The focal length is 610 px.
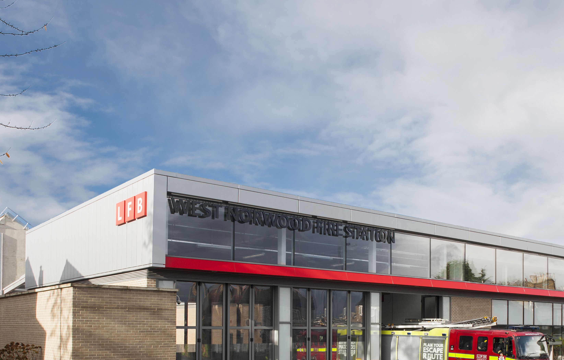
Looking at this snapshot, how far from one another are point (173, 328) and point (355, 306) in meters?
8.69

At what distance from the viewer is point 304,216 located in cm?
2218

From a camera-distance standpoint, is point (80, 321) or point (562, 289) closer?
point (80, 321)

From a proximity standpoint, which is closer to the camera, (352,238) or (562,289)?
(352,238)

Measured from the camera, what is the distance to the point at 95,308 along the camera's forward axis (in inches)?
650

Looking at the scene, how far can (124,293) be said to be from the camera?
17059 mm

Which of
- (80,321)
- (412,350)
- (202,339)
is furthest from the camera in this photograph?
(412,350)

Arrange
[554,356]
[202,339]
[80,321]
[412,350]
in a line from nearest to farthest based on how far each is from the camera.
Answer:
[80,321], [202,339], [412,350], [554,356]

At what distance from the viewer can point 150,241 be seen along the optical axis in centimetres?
1834

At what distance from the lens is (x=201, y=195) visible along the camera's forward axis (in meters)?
19.5

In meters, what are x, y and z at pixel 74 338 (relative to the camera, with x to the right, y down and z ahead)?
(-5.31, 4.10, 16.02)

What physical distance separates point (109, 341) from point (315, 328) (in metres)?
8.34

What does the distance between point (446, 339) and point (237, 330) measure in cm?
793

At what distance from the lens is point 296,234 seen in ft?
71.9

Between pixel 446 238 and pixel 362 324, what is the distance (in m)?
6.00

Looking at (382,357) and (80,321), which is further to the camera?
(382,357)

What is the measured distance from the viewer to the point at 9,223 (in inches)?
1698

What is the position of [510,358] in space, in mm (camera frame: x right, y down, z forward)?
(7762, 6079, 20008)

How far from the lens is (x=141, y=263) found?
735 inches

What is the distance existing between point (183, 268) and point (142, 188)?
277 centimetres

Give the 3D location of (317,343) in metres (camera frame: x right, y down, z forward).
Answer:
(1.32, 6.06, 22.32)

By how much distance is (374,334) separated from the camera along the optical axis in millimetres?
24101

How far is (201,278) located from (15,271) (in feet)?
88.3
